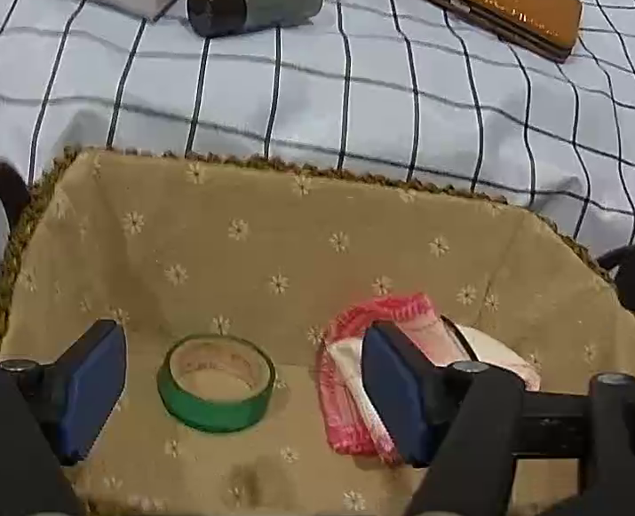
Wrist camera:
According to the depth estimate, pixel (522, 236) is 12 inches from the camera.
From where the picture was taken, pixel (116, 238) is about 11 inches away.
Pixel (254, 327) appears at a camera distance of 12 inches.
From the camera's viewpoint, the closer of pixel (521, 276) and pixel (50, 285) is pixel (50, 285).
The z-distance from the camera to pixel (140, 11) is 12 inches.
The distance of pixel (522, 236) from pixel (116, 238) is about 7 inches.
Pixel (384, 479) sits 11 inches from the camera.
